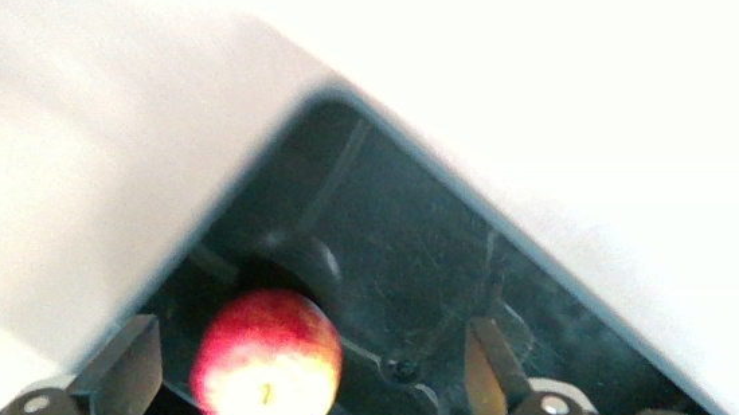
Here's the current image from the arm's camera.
how far r the fingers from the apple
A rough figure will do.
Answer: 10 centimeters.
